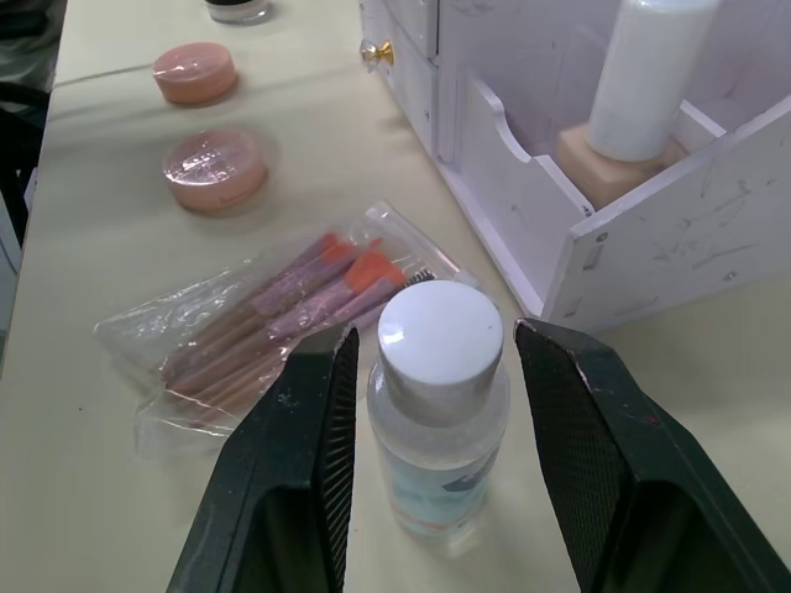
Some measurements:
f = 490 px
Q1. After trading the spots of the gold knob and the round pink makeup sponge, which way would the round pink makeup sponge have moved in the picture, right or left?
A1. right

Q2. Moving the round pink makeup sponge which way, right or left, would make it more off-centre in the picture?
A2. left

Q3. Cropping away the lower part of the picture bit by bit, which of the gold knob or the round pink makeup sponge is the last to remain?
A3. the gold knob

